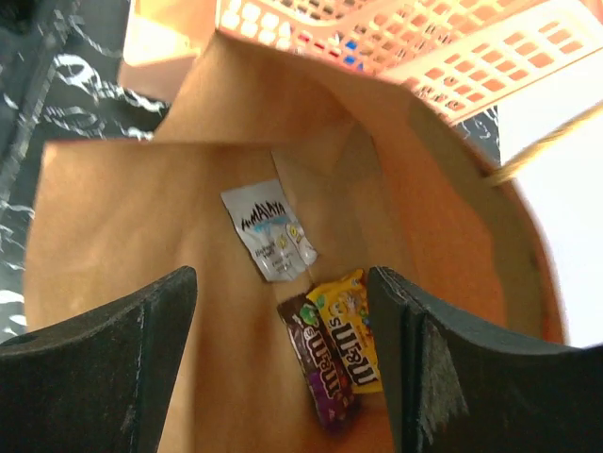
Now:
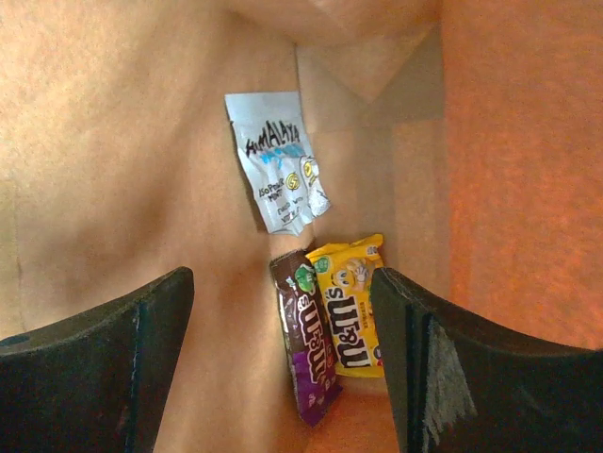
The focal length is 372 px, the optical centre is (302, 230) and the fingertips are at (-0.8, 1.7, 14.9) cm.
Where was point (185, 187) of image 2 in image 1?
[200, 260]
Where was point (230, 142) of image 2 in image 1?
[229, 223]
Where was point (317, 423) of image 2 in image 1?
[343, 437]
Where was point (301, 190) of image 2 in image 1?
[290, 247]
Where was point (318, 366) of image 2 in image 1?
[332, 384]
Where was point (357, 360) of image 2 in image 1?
[365, 376]
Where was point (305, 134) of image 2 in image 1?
[289, 207]
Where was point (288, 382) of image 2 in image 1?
[311, 403]
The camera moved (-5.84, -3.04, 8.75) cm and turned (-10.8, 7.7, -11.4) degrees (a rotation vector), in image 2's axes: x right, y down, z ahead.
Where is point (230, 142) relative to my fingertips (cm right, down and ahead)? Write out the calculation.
In image 1: (229, 223)
Lens distortion: small
Corrected for the turn = (229, 223) rotated by (10.8, -7.7, 11.4) degrees = (183, 130)
Shift in x = 183 - 230 = -47 px
Pixels from centre = 183 - 302 = -119 px
Depth = (focal length · move right - pixels from centre · move ahead) / shift = (372 · (-5.84) - (-119) · 8.75) / (-47) = (-2172.48 - (-1041.25)) / (-47) = -1131.23 / (-47) = 24.1 cm
Right of the camera = (x - centre x) · depth / focal length = (230 - 302) · 24.1 / 372 = -4.7 cm
Down from the camera = (y - centre y) · depth / focal length = (142 - 230) · 24.1 / 372 = -5.7 cm
From the fingertips = (right, down, depth) - fingertips = (-4.7, -5.7, 24.1) - (-0.8, 1.7, 14.9) = (-3.9, -7.4, 9.2) cm
Between the fingers? no
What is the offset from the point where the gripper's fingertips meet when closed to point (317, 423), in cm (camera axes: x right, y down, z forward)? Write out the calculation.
In image 1: (343, 437)
Lens distortion: small
Corrected for the turn = (343, 437) rotated by (10.8, -7.7, 11.4) degrees = (260, 352)
Shift in y = 352 - 423 = -71 px
Pixels from centre = 352 - 230 = 122 px
Depth = (focal length · move down - pixels from centre · move ahead) / shift = (372 · (-3.04) - 122 · 8.75) / (-71) = (-1130.88 - 1067.5) / (-71) = -2198.38 / (-71) = 31.0 cm
Right of the camera = (x - centre x) · depth / focal length = (317 - 302) · 31.0 / 372 = 1.2 cm
Down from the camera = (y - centre y) · depth / focal length = (423 - 230) · 31.0 / 372 = 16.1 cm
From the fingertips = (right, down, depth) - fingertips = (1.2, 16.1, 31.0) - (-0.8, 1.7, 14.9) = (2.0, 14.4, 16.1) cm
Between the fingers? no
